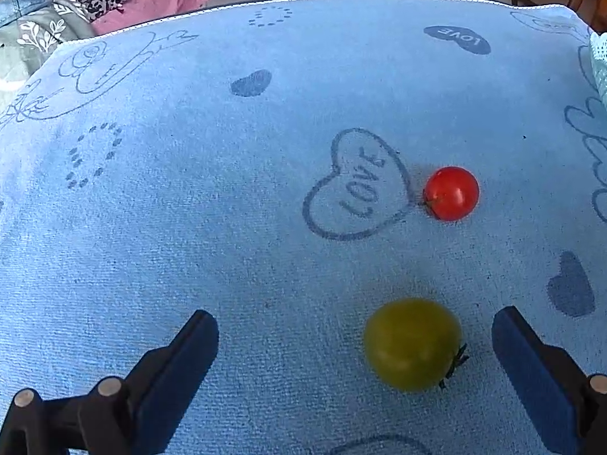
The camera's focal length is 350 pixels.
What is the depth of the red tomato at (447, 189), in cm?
16.9
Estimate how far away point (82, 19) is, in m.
0.66
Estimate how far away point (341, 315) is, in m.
0.14
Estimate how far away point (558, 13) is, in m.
0.43
